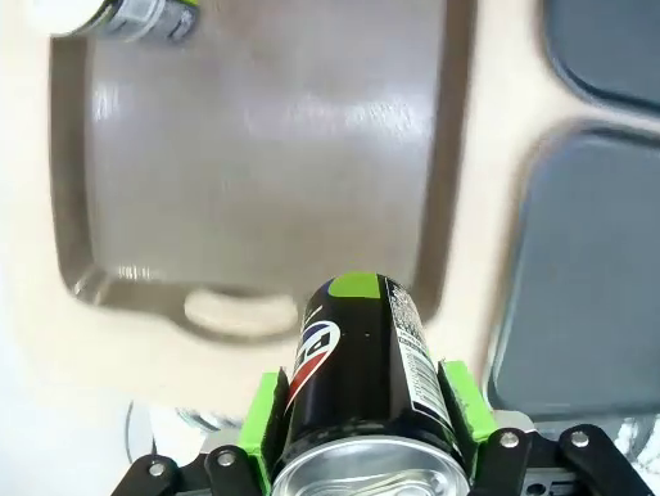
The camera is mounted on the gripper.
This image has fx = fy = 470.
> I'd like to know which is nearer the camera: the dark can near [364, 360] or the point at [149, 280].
The dark can near [364, 360].
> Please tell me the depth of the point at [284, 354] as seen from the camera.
0.362 meters.
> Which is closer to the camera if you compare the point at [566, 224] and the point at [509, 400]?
The point at [566, 224].
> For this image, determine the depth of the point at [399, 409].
0.112 meters.
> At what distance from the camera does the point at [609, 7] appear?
0.260 meters.
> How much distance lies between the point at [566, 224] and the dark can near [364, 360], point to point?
0.251 meters.
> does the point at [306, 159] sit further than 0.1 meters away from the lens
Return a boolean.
True
